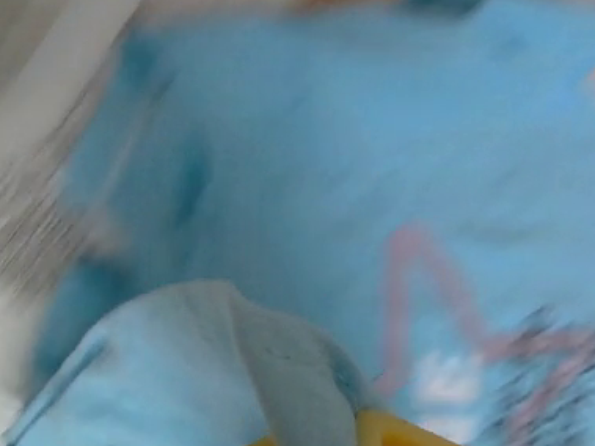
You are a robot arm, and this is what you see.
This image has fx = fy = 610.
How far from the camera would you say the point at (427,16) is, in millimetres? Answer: 317
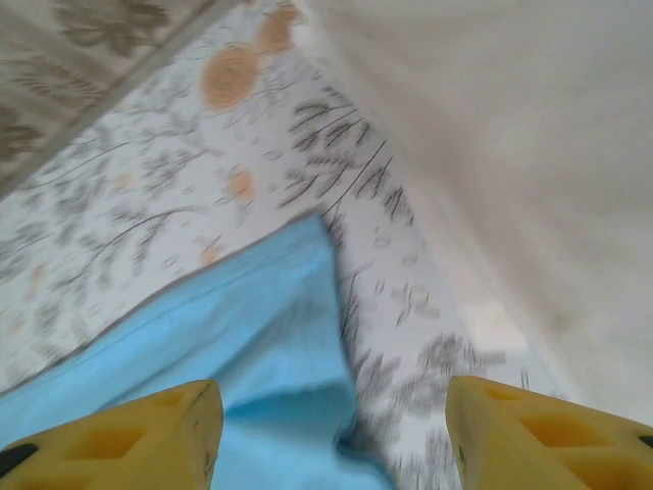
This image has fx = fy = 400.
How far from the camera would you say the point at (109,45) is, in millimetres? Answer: 266
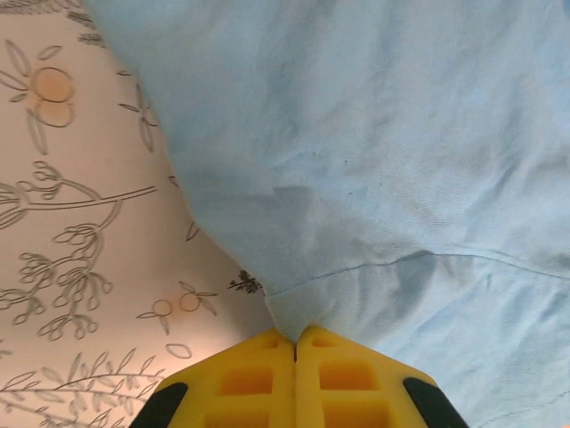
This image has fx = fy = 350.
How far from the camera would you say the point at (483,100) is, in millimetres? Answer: 144
